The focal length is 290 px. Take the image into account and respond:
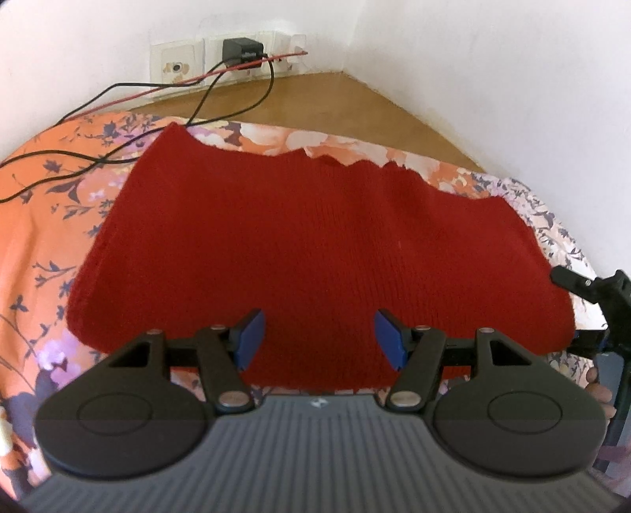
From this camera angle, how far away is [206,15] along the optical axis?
1.047 ft

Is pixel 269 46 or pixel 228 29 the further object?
pixel 269 46

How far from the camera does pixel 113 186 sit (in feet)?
0.827

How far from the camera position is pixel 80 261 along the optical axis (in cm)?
19.5

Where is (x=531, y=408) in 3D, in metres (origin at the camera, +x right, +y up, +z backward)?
(0.049, -0.038, -0.046)

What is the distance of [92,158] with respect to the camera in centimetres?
25.3

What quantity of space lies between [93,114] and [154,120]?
112mm

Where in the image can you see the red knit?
(308, 245)

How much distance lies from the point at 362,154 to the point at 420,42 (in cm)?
30.2

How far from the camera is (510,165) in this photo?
0.420 metres

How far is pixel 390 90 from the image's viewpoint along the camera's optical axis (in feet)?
1.771

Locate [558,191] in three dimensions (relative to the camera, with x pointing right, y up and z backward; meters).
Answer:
(0.400, 0.090, -0.366)

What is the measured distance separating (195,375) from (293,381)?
6.3 cm

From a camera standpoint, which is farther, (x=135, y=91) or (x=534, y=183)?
(x=534, y=183)

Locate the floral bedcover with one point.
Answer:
(43,221)

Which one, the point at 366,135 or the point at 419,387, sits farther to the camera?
the point at 366,135

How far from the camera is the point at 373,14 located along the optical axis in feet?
1.515

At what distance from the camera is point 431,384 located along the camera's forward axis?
2.55 inches

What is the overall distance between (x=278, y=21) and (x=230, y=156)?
330 mm
